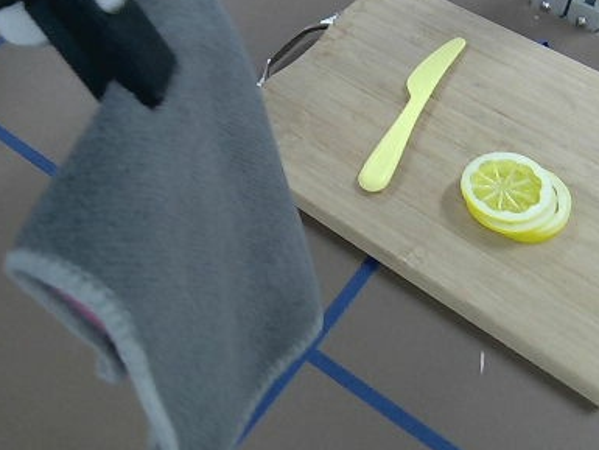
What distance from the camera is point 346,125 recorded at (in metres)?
0.552

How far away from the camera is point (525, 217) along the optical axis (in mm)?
477

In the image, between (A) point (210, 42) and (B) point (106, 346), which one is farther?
(A) point (210, 42)

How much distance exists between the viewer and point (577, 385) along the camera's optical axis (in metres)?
0.442

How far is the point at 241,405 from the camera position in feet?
0.814

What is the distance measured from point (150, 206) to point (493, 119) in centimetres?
40.1

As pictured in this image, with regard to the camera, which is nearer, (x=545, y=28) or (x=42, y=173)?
(x=42, y=173)

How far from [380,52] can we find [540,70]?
5.05 inches

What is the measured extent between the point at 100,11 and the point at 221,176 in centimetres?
7.0

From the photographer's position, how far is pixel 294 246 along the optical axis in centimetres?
28.3

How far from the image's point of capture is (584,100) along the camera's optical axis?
55.8 cm

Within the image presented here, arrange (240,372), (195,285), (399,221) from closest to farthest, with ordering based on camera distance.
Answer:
(195,285), (240,372), (399,221)

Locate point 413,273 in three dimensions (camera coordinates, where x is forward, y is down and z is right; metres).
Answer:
(0.482, 0.032, 0.076)

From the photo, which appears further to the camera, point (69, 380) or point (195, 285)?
point (69, 380)

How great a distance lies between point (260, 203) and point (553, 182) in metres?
0.299

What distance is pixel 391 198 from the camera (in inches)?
20.16

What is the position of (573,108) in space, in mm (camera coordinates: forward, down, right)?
(554, -89, 209)

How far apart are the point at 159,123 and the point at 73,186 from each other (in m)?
0.037

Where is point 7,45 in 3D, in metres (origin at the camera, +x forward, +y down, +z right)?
(0.638, -0.161, -0.263)

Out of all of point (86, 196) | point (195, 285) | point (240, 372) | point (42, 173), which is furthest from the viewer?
point (42, 173)

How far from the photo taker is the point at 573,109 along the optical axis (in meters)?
0.553

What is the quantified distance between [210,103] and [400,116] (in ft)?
1.074

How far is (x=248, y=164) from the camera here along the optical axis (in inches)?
10.24
